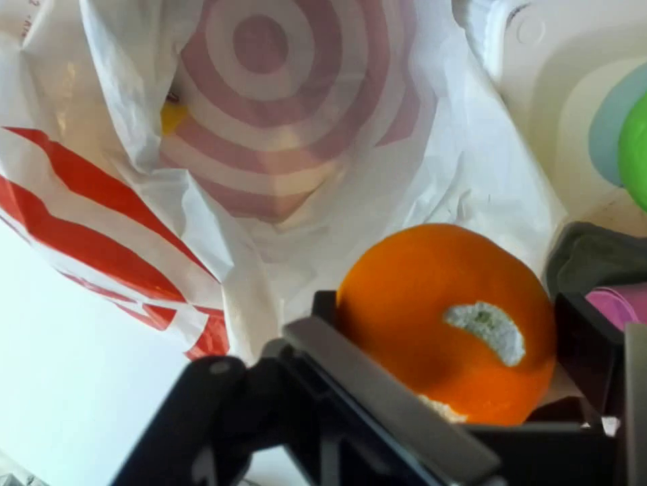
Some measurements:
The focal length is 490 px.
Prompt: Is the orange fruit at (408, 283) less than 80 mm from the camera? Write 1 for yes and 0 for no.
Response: 0

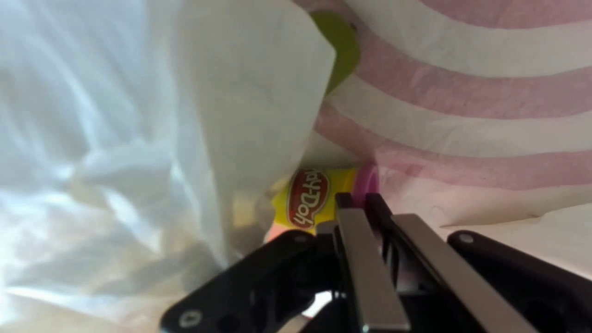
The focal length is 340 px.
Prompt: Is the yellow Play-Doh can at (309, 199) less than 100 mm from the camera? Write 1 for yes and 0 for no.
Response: 0

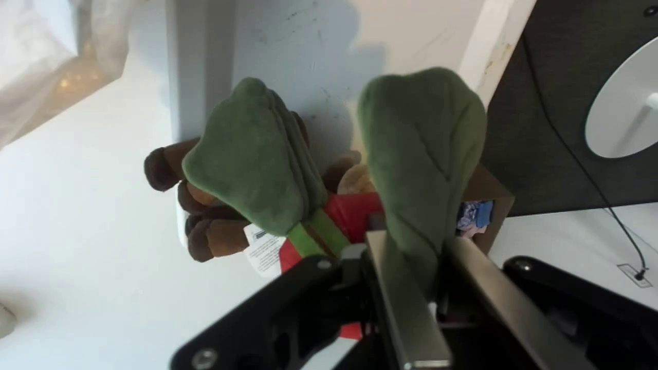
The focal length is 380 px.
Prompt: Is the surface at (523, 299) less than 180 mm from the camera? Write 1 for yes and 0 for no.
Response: 1

